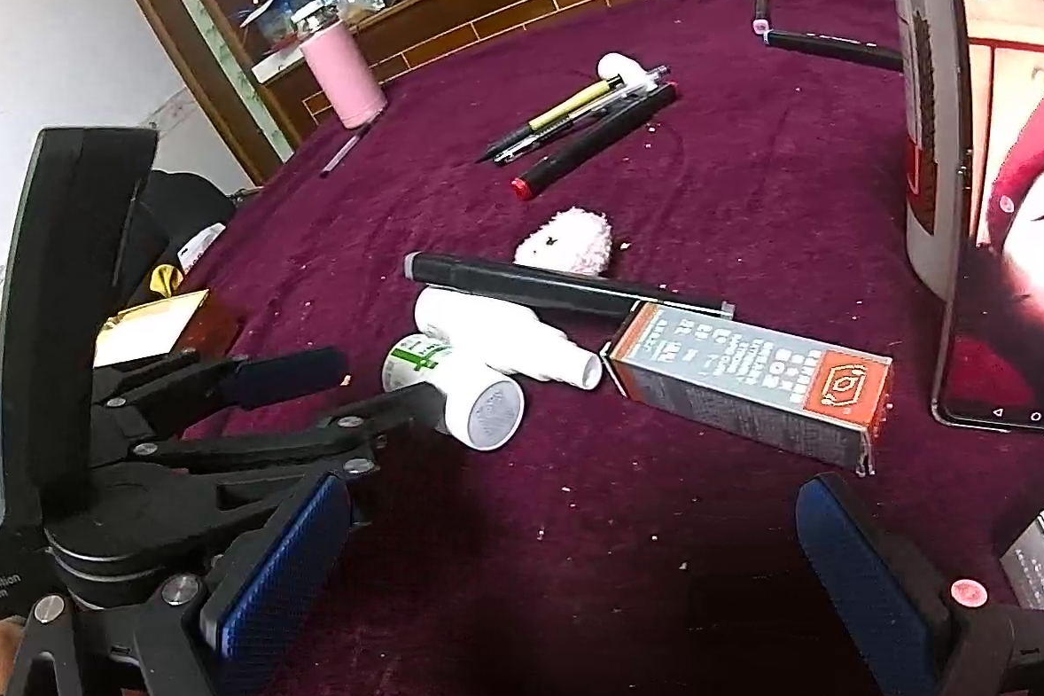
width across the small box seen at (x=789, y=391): 3.5 centimetres
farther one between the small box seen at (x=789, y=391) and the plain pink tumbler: The plain pink tumbler
